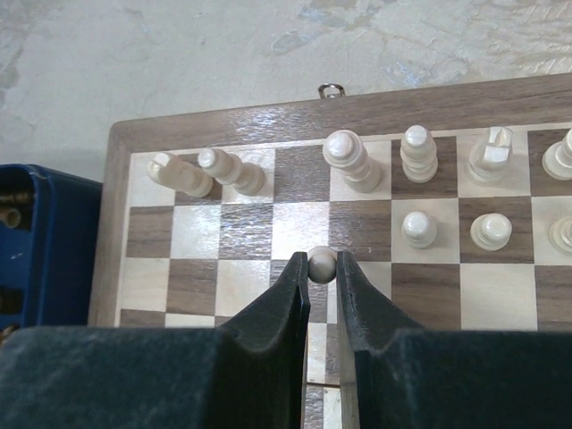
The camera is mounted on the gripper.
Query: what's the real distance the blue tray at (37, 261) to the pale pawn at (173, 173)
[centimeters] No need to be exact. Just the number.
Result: 9
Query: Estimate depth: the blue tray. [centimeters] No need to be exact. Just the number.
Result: 20
